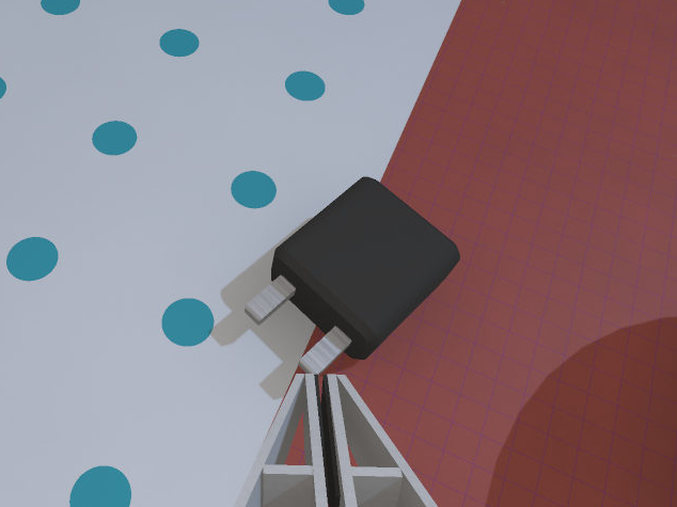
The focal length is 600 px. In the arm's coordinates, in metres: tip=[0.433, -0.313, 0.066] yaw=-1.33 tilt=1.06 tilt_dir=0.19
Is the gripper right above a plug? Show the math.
Plug: pixel (357, 271)
Where the gripper would land if it went straight down: (283, 454)
Error right in the image ≈ 0.019 m
Error up in the image ≈ 0.047 m
Image right, in the arm's axes = (cos(yaw), sin(yaw)) = (cos(-1.33), sin(-1.33)) = (0.238, -0.971)
Image up, in the arm's axes = (-sin(yaw), cos(yaw)) = (0.971, 0.238)
Move = error right · image right + error up · image up = 0.019 · (0.238, -0.971) + 0.047 · (0.971, 0.238) = (0.050, -0.007) m
Goal = tip + move = (0.433, -0.313) + (0.050, -0.007) = (0.483, -0.320) m
Length of the move = √(0.050² + (-0.007)²) = 0.050 m
Lined up (within 0.02 m)? 0.050 ≥ 0.02, so no
